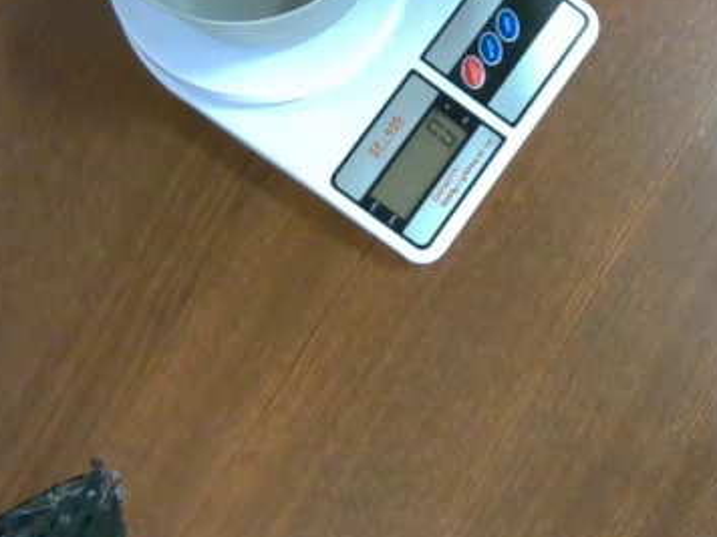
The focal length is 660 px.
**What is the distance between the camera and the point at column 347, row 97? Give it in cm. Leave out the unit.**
31

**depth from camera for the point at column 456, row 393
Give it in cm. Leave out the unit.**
31

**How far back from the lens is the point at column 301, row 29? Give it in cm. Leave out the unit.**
28

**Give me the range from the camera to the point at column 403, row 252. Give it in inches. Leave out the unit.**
12

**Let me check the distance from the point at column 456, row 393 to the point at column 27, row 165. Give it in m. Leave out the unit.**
0.24

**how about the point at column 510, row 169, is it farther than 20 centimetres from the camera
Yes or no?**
Yes.

